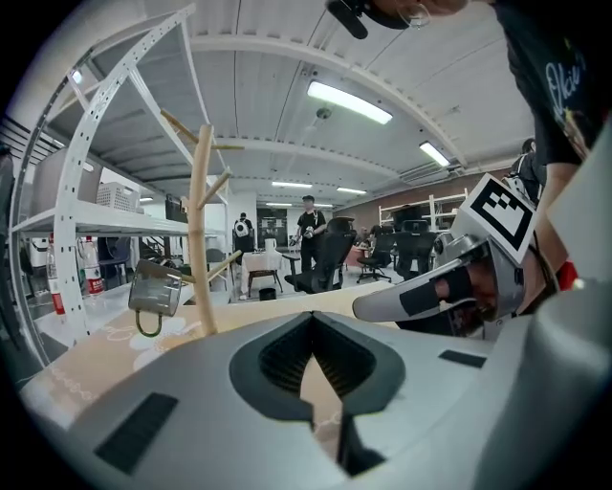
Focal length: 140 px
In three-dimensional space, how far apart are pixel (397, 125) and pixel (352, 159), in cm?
Best guess: 137.3 cm.

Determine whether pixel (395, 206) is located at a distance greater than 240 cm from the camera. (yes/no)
Yes

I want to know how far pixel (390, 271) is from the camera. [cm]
301.4 cm, roughly.

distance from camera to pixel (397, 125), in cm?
It's about 191.6 cm away.

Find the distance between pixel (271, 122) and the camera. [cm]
198.7 cm.

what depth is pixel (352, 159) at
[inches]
That's 125.8 in.

